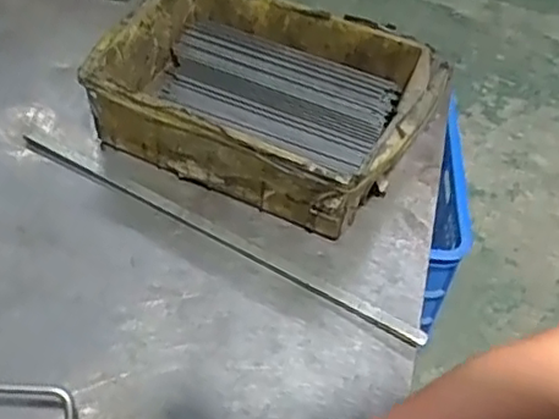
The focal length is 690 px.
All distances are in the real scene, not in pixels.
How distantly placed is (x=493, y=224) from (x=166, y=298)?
1.07m

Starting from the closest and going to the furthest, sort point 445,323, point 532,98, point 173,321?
1. point 173,321
2. point 445,323
3. point 532,98

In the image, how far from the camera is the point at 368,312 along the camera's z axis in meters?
0.49

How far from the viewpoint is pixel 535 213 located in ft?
4.82

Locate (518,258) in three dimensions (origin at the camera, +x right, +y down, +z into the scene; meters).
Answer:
(0.472, 0.097, 1.390)

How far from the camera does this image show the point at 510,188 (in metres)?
1.50

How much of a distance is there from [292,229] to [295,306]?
0.07m

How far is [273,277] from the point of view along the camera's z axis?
1.659 feet

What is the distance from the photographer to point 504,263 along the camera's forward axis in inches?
54.38

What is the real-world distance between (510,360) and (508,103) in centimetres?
146.3

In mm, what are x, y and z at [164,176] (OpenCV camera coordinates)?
(-95, -27, 568)

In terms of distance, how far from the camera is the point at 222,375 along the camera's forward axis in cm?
46.0

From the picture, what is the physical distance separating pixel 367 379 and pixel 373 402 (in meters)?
0.02

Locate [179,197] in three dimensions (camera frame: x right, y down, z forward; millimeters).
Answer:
(-80, -10, 552)

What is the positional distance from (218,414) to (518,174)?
1236 mm

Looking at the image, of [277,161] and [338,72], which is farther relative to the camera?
[338,72]

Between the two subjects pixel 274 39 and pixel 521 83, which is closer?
pixel 274 39

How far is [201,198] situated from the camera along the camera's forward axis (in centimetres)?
54.9

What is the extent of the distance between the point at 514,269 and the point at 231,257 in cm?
99.7

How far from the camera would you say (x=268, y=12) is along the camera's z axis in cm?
61.9

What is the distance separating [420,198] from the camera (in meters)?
0.56

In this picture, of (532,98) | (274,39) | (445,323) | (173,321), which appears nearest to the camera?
(173,321)

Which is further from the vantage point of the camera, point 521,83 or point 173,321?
point 521,83
